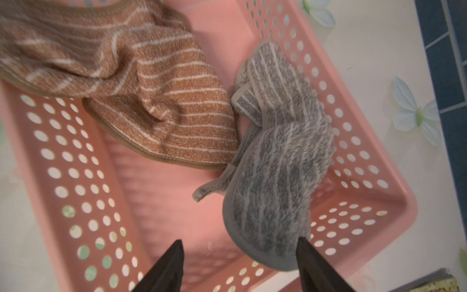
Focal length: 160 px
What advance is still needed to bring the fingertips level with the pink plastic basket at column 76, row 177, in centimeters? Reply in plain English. To be level with the pink plastic basket at column 76, row 177, the gripper must still advance 5.3 centimeters.
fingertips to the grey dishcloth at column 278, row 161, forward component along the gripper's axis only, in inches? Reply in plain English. The forward offset of the grey dishcloth at column 278, row 161 from the gripper's fingertips along the gripper's axis is 2.6 inches.
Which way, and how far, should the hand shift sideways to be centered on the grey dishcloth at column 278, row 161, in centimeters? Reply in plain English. Laterally, the grey dishcloth at column 278, row 161 lies away from the gripper tips by 3.7 centimeters to the right.
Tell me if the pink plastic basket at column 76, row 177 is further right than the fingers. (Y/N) N
